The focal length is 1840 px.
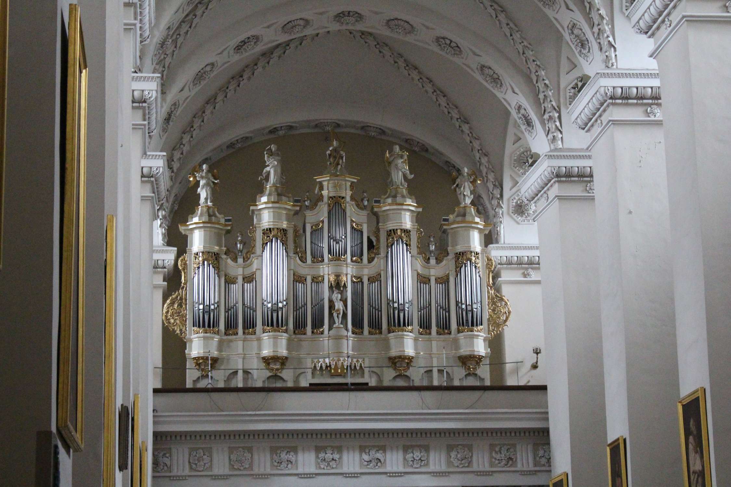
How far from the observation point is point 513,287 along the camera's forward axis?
29950mm

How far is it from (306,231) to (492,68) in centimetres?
416

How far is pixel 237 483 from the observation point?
79.7 ft

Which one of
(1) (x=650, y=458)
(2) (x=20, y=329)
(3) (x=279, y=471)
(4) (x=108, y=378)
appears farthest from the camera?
(3) (x=279, y=471)

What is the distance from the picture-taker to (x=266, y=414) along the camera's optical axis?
80.5ft

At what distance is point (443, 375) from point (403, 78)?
5752 mm

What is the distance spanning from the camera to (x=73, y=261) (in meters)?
6.73

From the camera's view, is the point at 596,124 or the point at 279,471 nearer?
the point at 596,124

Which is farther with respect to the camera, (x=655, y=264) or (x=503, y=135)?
(x=503, y=135)

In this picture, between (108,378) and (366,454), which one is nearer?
(108,378)

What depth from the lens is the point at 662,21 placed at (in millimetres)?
16233

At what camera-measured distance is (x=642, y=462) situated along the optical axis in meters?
18.6

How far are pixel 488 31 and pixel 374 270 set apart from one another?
4337 millimetres

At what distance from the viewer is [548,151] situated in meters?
23.8

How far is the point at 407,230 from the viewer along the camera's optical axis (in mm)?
28848

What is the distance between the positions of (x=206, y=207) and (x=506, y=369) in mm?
5409

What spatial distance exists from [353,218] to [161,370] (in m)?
3.93

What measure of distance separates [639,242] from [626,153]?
1.07 m

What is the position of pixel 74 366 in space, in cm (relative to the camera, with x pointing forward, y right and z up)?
(690, -109, -46)

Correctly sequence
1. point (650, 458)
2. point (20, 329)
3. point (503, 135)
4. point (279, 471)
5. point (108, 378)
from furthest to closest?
1. point (503, 135)
2. point (279, 471)
3. point (650, 458)
4. point (108, 378)
5. point (20, 329)

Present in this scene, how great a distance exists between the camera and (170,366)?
3043 centimetres

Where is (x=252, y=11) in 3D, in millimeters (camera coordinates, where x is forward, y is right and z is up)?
(26883, -1651, 3395)

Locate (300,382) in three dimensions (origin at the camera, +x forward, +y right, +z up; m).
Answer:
(27.53, -0.98, -2.09)
